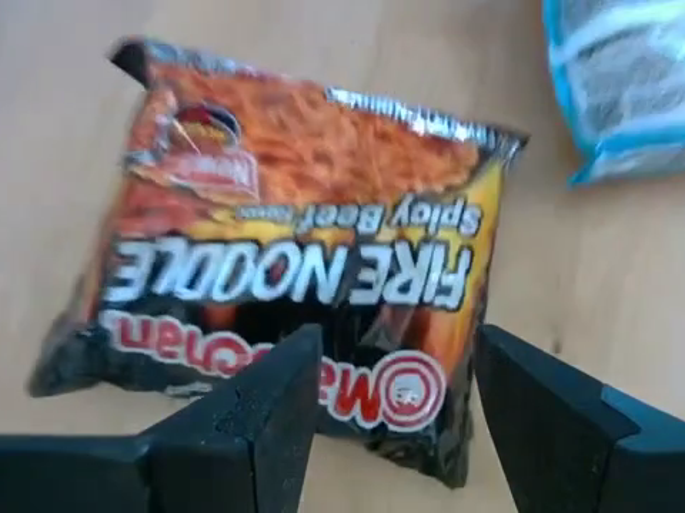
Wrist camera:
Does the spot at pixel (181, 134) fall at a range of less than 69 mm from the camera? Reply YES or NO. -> NO
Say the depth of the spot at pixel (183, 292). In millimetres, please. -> Around 129 mm
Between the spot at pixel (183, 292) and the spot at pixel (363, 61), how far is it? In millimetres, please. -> Around 117 mm
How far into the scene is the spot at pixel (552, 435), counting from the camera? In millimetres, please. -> Around 70 mm
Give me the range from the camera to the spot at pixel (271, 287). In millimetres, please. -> Around 128 mm
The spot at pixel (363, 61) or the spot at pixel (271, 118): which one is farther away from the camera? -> The spot at pixel (363, 61)
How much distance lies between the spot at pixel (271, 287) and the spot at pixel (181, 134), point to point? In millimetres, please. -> Around 52 mm
